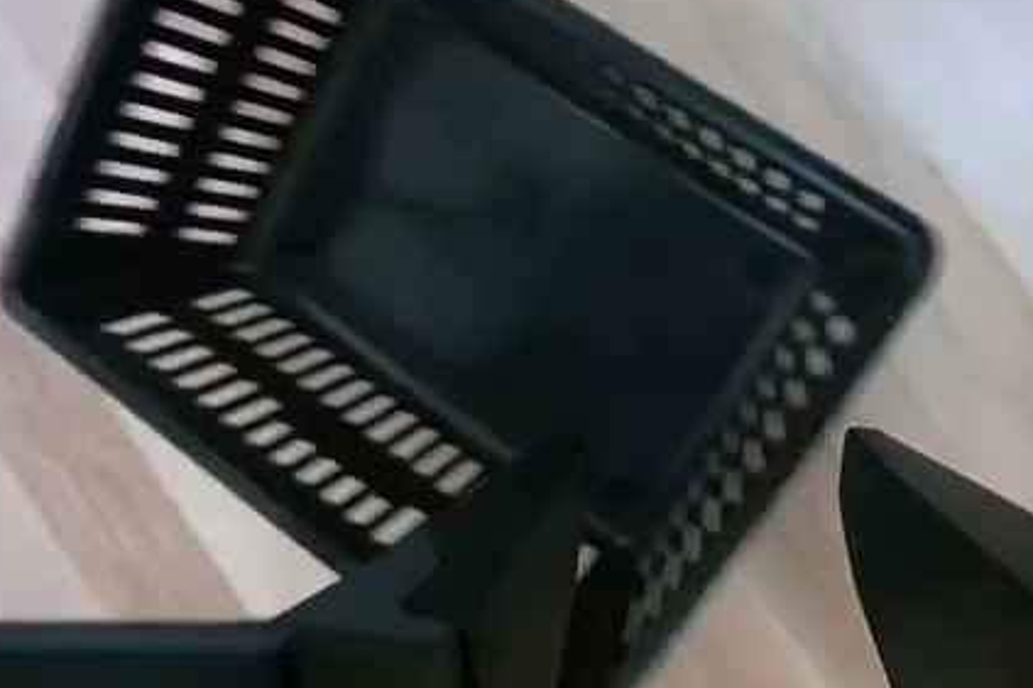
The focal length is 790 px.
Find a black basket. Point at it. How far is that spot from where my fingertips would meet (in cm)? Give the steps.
Where the fingertips would meet: at (708, 462), depth ≈ 10.9 cm
Black basket: at (419, 243), depth ≈ 20.1 cm
Ahead = object depth − fingertip depth = 20.1 − 10.9 = 9.2 cm
Right of the fingertips ≈ -6.4 cm
Down from the fingertips ≈ -4.0 cm
Total distance = √(ahead² + right² + down²) = √(9.2² + (-6.4)² + (-4.0)²) = 11.9 cm
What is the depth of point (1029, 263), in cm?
16.5
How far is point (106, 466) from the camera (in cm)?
23.9
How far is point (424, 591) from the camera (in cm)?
6.2
